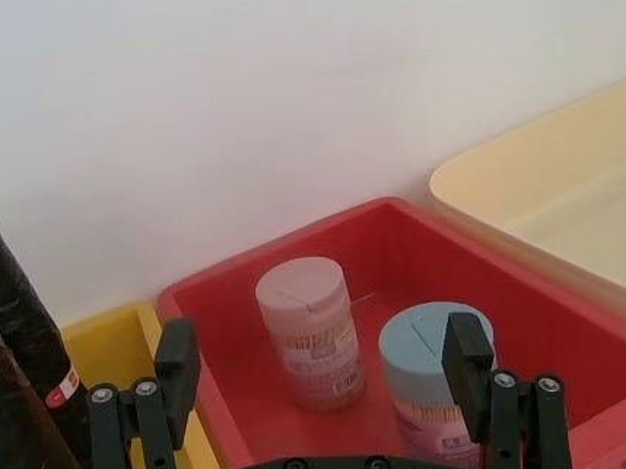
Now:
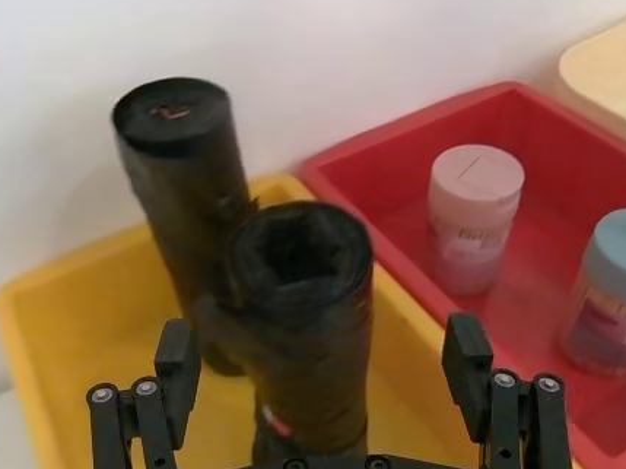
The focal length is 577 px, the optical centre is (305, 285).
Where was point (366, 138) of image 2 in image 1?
[228, 263]
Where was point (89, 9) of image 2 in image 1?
out of view
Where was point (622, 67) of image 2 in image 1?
[522, 175]
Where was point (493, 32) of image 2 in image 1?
[353, 157]
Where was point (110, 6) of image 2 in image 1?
out of view
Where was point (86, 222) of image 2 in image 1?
out of view
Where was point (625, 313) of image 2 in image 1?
[419, 412]
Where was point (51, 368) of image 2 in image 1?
out of view
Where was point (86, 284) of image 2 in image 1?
out of view
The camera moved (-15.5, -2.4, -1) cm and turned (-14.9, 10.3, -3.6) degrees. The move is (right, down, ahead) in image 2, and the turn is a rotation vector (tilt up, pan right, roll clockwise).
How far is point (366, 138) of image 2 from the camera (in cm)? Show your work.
Same point in image 1: (228, 263)
Lens distortion: small
With the camera's turn undone = (228, 263) rotated by (14.9, -10.3, 3.6) degrees = (118, 94)
Parallax in x = 118 - 366 = -248 px
Pixels from centre = 118 - 305 = -187 px
Depth = (focal length * move right - pixels from centre * move ahead) / parallax = (577 * (-15.5) - (-187) * (-1)) / (-248) = (-8943.5 - 187) / (-248) = -9130.5 / (-248) = 36.8 cm
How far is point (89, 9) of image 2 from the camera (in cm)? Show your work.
Same point in image 1: out of view, so can't triangulate
Depth by eye ≈ 23.5 cm
